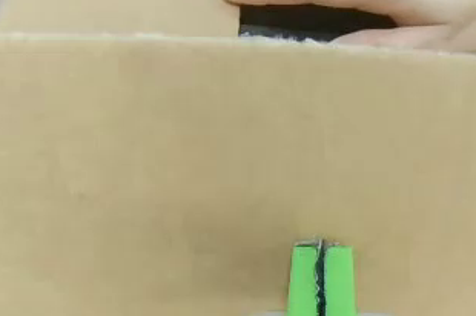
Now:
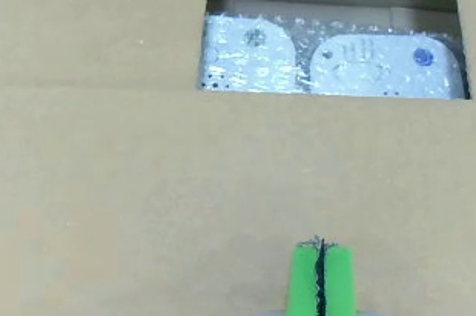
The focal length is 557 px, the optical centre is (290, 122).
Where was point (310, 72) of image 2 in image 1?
hidden
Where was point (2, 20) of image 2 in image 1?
[64, 29]
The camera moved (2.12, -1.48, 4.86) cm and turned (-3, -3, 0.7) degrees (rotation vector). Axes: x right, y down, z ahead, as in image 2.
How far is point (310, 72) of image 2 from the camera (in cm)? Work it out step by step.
Match in image 1: hidden, so can't triangulate
Depth by eye: about 23.8 cm
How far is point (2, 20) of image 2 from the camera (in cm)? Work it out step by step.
Match in image 1: (64, 29)
Lens distortion: too large to triangulate
Depth by eye: about 20.2 cm
